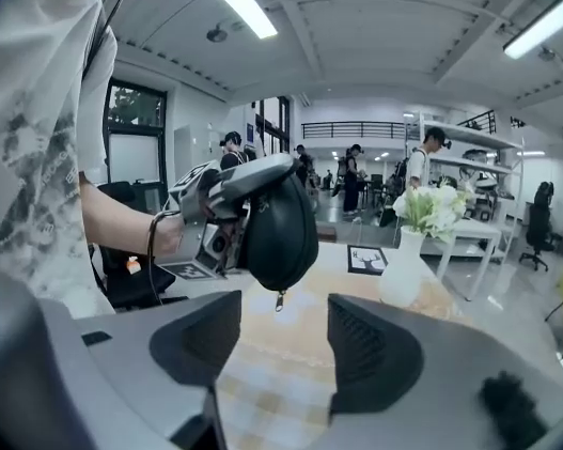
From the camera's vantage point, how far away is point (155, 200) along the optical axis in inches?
84.62

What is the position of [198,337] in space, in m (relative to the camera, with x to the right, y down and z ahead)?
(-0.044, 0.060, 0.072)

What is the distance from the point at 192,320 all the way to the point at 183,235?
10.9 cm

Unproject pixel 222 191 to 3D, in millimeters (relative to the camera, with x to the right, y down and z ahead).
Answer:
(-63, -35, 163)

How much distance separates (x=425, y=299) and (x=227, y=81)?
3.643 meters

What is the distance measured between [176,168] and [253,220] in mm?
2535

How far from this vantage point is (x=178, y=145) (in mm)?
1905

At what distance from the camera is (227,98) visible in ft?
8.454

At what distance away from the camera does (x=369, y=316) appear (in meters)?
0.069

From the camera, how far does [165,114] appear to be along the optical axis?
6.076ft

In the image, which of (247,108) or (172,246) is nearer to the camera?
(172,246)

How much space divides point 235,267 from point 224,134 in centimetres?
278.5

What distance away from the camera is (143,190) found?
1.909 meters

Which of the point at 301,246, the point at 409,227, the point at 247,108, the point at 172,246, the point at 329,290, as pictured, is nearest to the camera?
the point at 301,246

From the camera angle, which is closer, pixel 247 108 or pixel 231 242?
pixel 231 242

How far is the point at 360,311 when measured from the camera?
0.076 m

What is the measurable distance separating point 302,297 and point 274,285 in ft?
1.069

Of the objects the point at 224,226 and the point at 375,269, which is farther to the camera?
the point at 375,269

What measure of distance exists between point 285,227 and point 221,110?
3579 millimetres

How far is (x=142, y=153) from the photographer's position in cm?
177.3

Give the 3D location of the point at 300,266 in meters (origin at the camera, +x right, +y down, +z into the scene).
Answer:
(0.015, 0.032, 0.122)

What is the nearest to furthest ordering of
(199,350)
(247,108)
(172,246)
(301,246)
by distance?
1. (199,350)
2. (301,246)
3. (172,246)
4. (247,108)

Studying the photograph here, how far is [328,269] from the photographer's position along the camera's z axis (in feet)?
1.758
